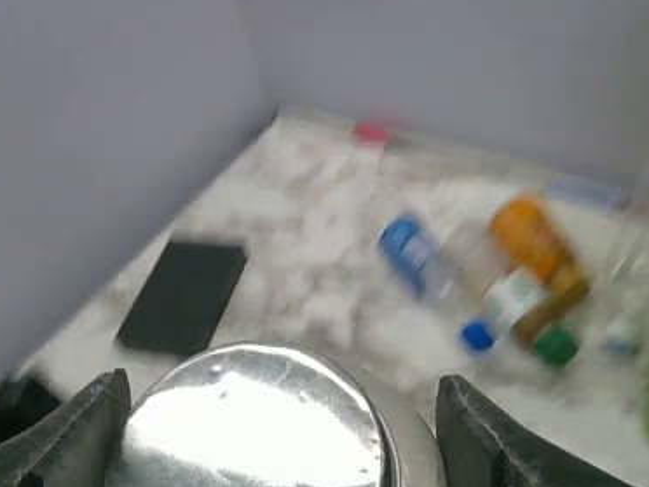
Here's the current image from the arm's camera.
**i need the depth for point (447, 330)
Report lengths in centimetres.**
It's 68 centimetres away.

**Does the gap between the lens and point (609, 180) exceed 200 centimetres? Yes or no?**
No

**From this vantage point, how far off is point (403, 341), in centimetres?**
Maybe 69 centimetres.

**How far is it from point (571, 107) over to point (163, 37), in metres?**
roughly 0.49 metres

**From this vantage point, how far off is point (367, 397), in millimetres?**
Estimated at 117 millimetres.

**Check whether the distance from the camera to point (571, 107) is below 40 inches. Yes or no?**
Yes

